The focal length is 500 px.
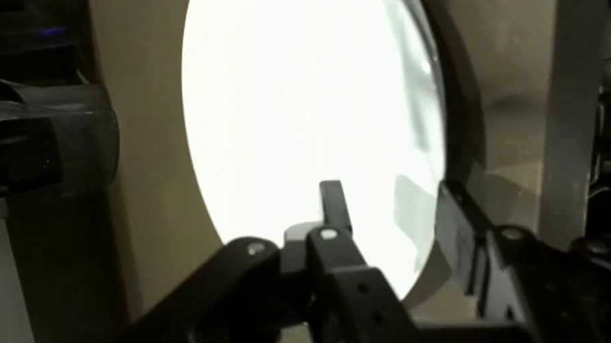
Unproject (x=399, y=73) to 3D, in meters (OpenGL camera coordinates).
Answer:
(0.037, 0.038, -0.193)

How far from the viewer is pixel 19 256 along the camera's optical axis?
0.651 meters

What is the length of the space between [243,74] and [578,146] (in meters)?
0.172

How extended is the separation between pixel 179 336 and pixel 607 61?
428mm

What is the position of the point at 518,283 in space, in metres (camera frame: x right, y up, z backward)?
(0.043, -0.023, -0.100)

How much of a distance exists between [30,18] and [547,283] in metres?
0.563

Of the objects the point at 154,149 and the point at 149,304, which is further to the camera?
the point at 149,304

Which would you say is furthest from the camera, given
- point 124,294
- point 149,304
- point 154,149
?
point 124,294

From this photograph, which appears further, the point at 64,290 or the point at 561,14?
the point at 64,290

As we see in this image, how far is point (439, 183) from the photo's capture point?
0.175 meters

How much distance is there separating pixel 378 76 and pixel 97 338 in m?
0.696

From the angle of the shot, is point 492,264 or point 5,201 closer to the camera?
point 492,264

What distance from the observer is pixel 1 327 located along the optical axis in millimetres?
657

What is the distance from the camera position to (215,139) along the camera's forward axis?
0.312 metres

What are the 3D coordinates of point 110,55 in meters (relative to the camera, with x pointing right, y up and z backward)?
(-0.195, 0.116, -0.496)

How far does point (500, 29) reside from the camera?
171 millimetres

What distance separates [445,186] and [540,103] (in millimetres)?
42

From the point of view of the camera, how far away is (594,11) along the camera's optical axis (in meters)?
0.171

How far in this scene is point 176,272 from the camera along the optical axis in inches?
19.28

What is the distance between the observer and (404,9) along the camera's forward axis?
185 mm

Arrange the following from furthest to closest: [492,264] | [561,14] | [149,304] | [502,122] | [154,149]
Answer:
1. [149,304]
2. [154,149]
3. [502,122]
4. [561,14]
5. [492,264]

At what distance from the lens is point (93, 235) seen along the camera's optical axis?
703mm

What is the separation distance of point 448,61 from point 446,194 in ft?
0.184
